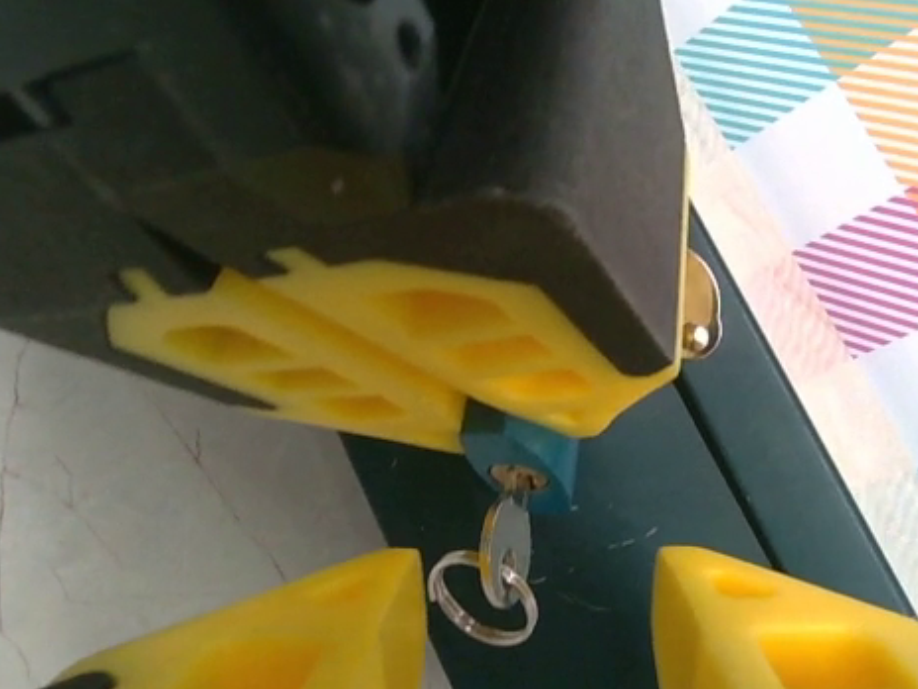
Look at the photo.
The key near (505, 533) is at a depth of 107 mm.
To be in line with the key near (505, 533), the fingertips should slide 5 mm left.
